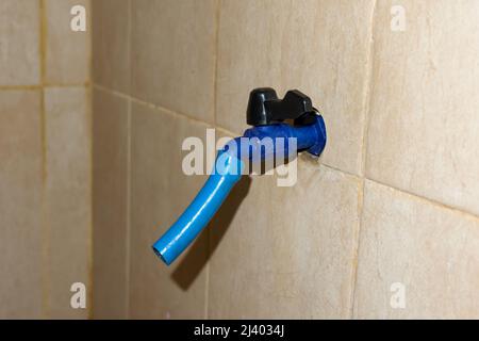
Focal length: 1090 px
**What's the camera depth reading for the black faucet handle?
a: 37.5in b: 3.6in c: 7.9in d: 17.2in**
a

